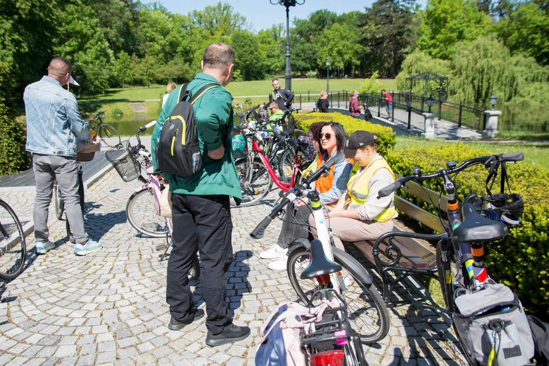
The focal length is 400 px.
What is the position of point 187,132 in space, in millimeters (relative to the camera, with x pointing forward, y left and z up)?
(2852, 616, 359)

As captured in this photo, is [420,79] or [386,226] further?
[420,79]

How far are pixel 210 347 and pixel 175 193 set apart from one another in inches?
49.5

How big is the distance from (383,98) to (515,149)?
13.0 m

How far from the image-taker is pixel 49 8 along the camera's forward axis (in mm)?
29078

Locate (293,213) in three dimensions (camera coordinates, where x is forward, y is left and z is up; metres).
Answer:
(4.37, -0.20, -0.33)

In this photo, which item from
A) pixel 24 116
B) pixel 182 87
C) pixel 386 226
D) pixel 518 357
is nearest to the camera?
pixel 518 357

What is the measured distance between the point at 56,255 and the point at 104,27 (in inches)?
2841

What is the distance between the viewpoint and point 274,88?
1318 cm

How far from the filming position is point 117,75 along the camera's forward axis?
204 feet

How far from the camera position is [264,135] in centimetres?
877

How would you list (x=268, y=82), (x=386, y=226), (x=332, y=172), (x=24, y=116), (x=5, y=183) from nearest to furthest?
(x=386, y=226) < (x=332, y=172) < (x=5, y=183) < (x=24, y=116) < (x=268, y=82)

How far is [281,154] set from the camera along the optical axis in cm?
792

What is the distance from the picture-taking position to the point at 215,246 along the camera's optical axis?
3.11 m

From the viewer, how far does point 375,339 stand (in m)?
3.09

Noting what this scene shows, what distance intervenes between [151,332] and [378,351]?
188 centimetres

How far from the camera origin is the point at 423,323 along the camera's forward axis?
3.44m

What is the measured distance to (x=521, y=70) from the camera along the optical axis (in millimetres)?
24828

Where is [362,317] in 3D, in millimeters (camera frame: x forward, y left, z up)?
(3314, -724, -1115)

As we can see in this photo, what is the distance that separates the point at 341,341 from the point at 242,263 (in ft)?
9.82

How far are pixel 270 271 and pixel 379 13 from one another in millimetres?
83415

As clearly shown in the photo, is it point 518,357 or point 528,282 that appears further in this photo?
point 528,282

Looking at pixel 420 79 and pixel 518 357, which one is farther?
pixel 420 79
